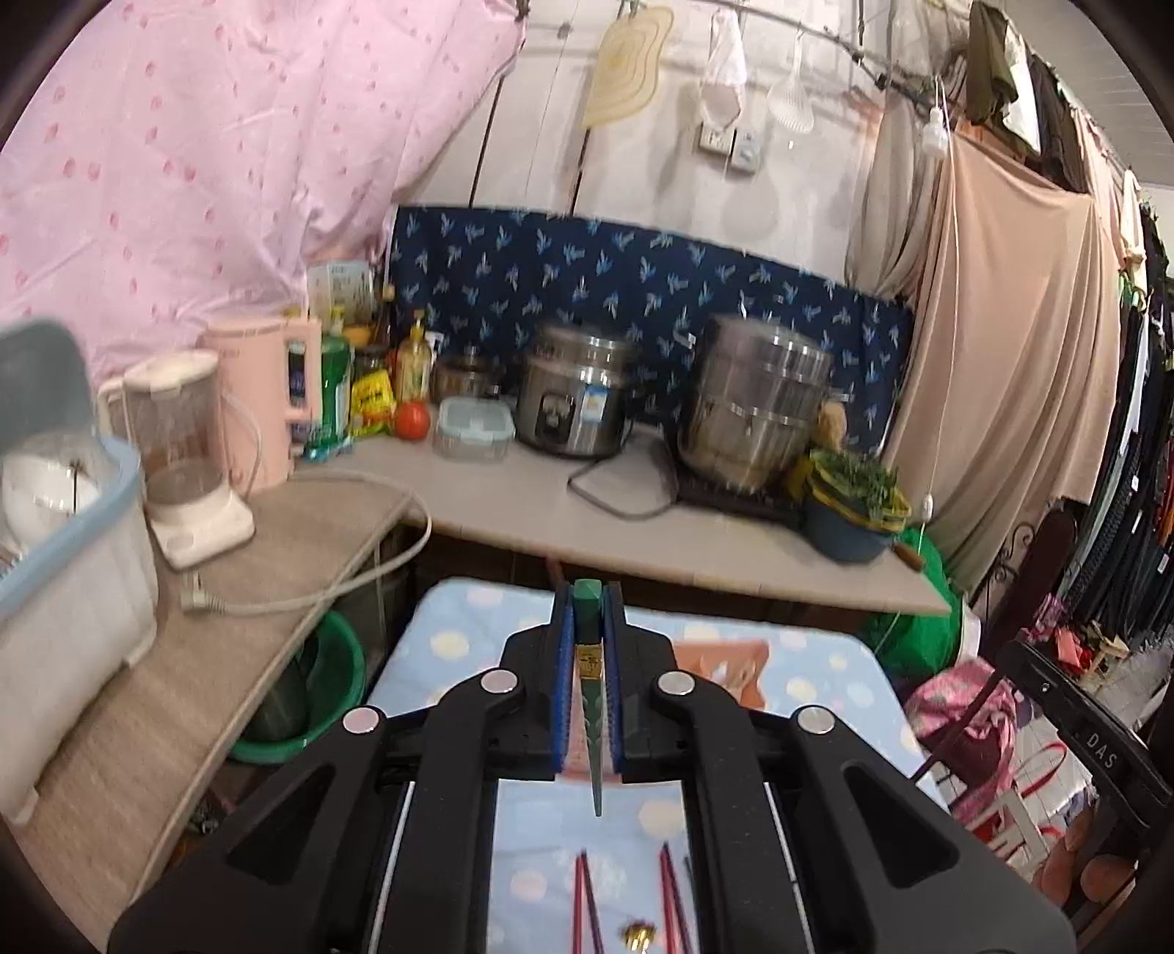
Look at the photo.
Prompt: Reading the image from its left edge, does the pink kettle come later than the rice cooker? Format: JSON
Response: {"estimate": "no"}

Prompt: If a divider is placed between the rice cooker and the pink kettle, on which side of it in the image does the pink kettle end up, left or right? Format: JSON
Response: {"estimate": "left"}

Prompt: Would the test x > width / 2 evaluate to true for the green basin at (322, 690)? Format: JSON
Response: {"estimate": "no"}

